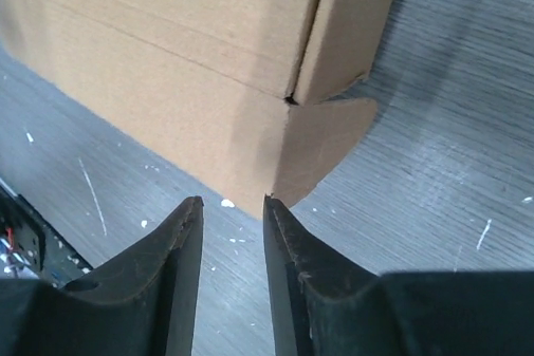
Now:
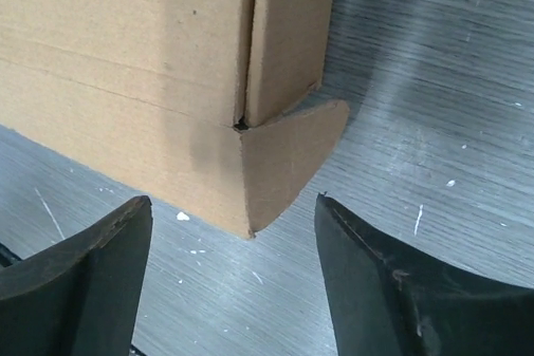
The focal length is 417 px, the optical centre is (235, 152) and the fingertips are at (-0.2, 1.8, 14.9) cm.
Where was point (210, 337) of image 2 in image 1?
[236, 329]
